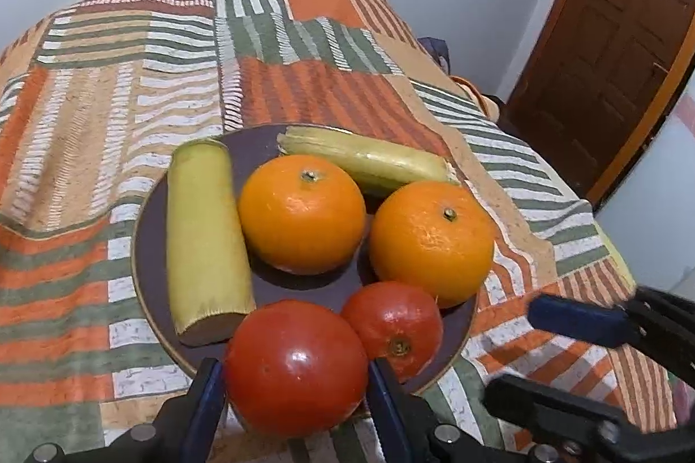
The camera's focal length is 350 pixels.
(1) I'm curious how wide the large red tomato seen at (295,363) is. Answer in mm. No need to be exact.
Solution: 46
(2) Estimate depth: the patchwork bedspread seen at (59,345). Answer in mm. No need to be exact.
Solution: 144
(3) Of the smaller tomato seen at (396,319) and the large red tomato seen at (295,363), which has the smaller depth?
Solution: large red tomato
(4) I want to know how far the dark plate seen at (251,146) is from the camera. Answer in mm. No need to be exact.
Solution: 214
